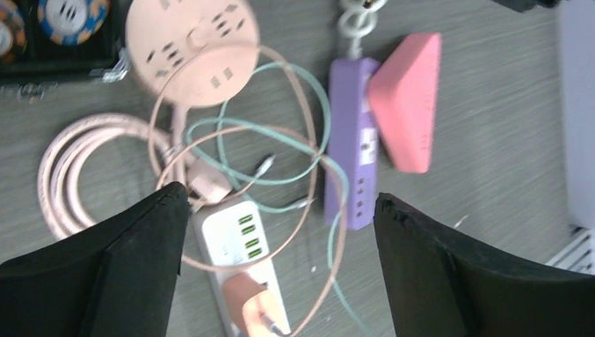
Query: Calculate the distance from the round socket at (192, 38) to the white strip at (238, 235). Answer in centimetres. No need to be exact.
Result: Around 16 cm.
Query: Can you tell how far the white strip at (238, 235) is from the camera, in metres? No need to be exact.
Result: About 0.31 m from the camera.
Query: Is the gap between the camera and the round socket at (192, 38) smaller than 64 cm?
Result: Yes.
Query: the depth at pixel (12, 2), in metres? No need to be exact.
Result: Estimated at 0.22 m.
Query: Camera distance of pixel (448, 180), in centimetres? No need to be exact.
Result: Maybe 49 cm.
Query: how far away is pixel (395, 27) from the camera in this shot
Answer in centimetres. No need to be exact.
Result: The depth is 42 cm.
